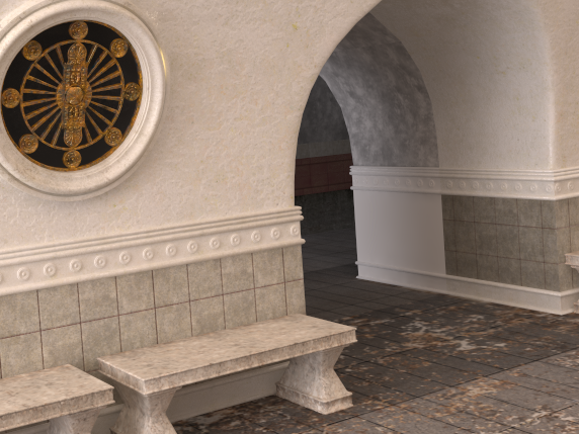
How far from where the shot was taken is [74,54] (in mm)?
4887

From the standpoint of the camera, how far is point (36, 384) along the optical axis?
4.86 m

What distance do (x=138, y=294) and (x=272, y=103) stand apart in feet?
5.01

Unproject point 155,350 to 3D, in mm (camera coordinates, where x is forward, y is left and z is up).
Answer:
(5451, 812, -807)

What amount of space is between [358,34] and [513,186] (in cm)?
204

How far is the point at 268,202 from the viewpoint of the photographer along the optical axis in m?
6.05

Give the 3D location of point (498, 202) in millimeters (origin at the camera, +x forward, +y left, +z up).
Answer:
(8290, -1871, 136)

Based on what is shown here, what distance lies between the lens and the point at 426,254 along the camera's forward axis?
910 centimetres

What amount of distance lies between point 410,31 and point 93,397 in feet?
15.9

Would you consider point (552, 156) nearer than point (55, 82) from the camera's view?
No

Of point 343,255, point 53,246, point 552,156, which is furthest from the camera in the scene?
point 343,255

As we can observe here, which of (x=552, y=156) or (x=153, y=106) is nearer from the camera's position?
(x=153, y=106)

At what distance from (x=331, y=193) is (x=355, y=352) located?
10112 millimetres

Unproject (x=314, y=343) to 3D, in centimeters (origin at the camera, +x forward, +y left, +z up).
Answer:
(557, -15, -77)

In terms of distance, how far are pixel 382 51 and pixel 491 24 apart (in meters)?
1.42

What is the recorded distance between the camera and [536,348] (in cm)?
693

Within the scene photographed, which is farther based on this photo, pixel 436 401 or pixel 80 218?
pixel 436 401

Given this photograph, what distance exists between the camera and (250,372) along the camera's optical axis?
6021 mm

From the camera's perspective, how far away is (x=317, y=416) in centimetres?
568

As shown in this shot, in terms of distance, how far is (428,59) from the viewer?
8.38 metres

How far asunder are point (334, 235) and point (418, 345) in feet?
20.3

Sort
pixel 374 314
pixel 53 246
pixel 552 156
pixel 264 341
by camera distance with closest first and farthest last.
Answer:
pixel 53 246
pixel 264 341
pixel 552 156
pixel 374 314

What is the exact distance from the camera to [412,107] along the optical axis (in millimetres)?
8924
